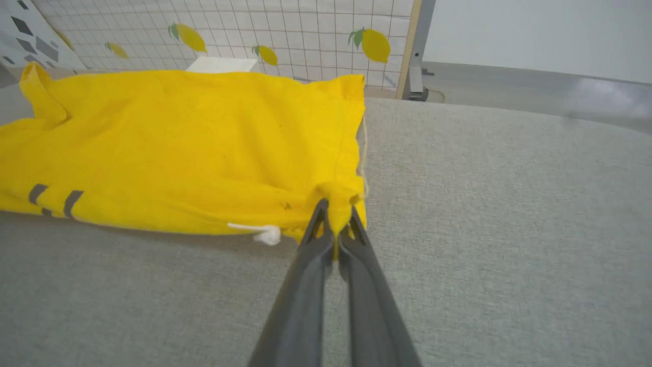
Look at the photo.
**For this image, determine the depth of point (459,97). (in mm)**
844

**Hey, which is nearer the camera, point (92,189) or point (570,29)?**
point (92,189)

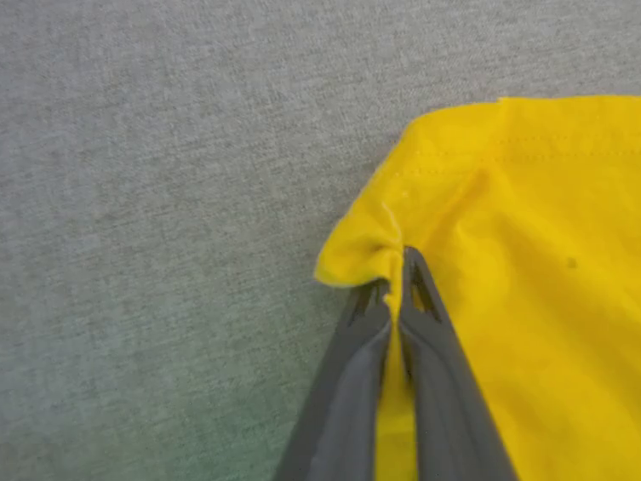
**For this image, determine the depth of point (120,59). (in mm)**
119

**Hey, which is nearer the camera, point (366,353) or point (542,143)?**
point (366,353)

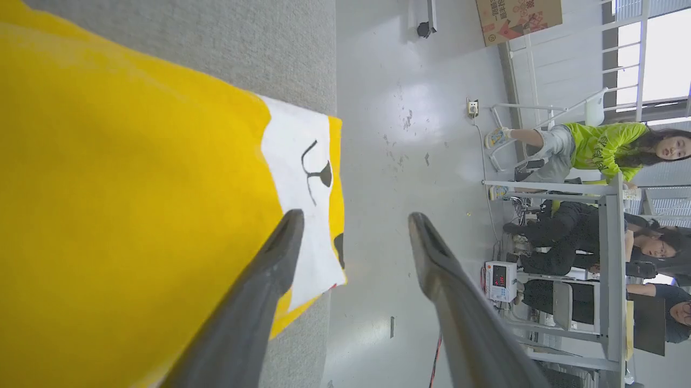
**For this image, determine the depth of point (303,164). (in mm)**
167

**Hey, which is nearer the camera, point (241,160) or point (449,172)?**
point (241,160)

